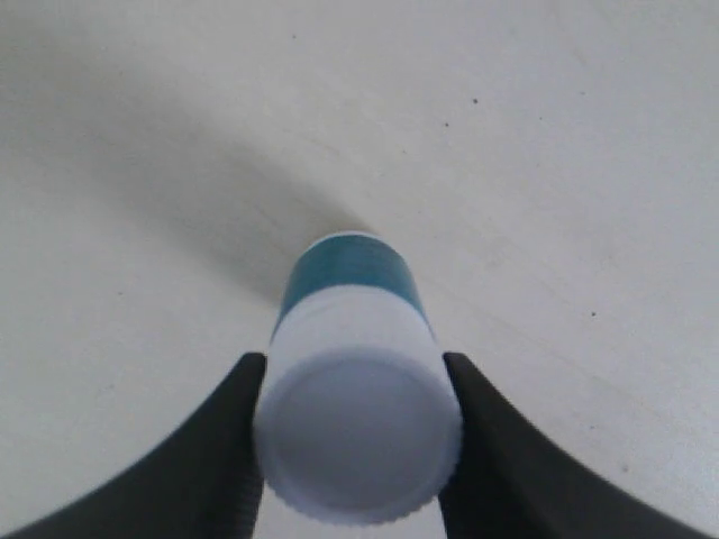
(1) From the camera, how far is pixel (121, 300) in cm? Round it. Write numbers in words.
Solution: sixteen centimetres
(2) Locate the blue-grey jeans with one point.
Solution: no blue-grey jeans in view
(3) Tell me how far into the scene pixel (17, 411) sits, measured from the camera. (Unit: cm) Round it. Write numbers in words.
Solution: seventeen centimetres
